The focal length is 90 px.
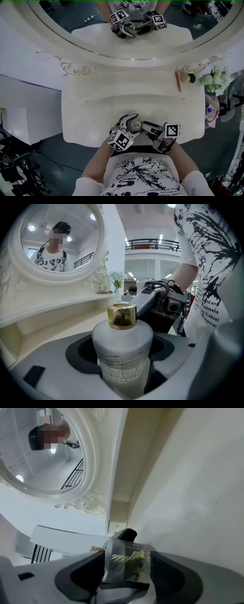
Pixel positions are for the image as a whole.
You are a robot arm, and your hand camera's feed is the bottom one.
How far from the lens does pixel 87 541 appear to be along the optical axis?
102.8 cm

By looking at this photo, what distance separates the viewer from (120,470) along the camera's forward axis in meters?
0.281

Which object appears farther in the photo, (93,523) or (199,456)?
(93,523)

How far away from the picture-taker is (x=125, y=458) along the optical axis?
24.8cm

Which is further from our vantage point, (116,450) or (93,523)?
(93,523)

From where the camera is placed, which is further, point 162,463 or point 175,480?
point 162,463

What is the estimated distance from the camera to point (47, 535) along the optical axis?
3.094 ft

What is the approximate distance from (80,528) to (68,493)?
490 millimetres

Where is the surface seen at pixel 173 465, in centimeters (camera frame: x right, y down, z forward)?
(7.9, -6.4, 11.7)

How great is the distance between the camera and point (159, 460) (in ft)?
0.537

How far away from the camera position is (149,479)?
0.667 ft

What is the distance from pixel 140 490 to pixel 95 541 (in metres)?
1.016

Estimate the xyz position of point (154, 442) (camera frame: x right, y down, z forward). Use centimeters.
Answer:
(8.3, -16.6, 19.0)

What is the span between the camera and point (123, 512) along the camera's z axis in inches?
14.44

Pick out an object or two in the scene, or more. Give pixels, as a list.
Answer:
- bottle [124, 562]

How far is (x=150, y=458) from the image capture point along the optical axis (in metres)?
0.213

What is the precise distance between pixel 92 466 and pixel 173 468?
229mm

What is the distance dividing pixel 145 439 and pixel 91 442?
0.476 ft
